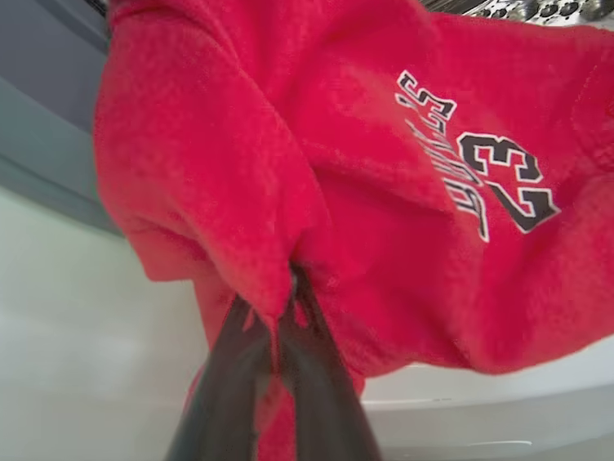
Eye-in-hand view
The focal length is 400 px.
**What's the depth to point (402, 168)? Use centimetres.**
10 cm.

**Which object, point (602, 114) or point (365, 231), has more distance to the camera?**
Point (602, 114).

**Could you estimate how far point (539, 297) is from the camera? Use centimetres.**
11 cm.

**How far is point (477, 271) located from point (539, 297)? Use centimetres.**
2 cm.

**Let me know the depth of point (477, 271). Use centimetres.**
10 cm.

**How far away from the viewer does point (277, 9) sit? Use centimetres.**
9 cm.

**What depth does the camera see point (425, 275) at? Use centimetres.**
10 cm.

**Estimate how far point (602, 114) lies from point (402, 168) in the physical scene. Use centimetres.**
10 cm.

